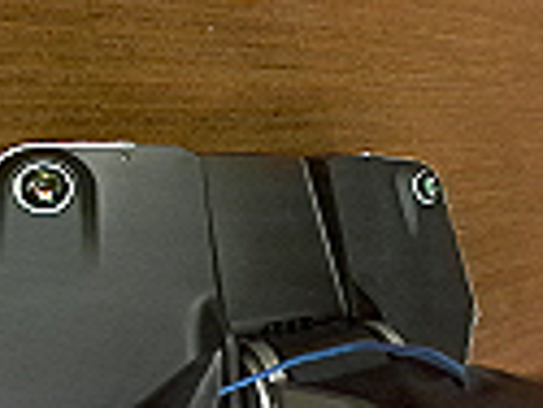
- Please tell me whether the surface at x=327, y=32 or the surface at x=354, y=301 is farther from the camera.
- The surface at x=327, y=32.
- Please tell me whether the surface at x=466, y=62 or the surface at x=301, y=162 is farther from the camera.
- The surface at x=466, y=62.
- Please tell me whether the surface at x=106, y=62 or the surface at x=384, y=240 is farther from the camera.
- The surface at x=106, y=62.
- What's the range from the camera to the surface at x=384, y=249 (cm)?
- 58.1 centimetres.
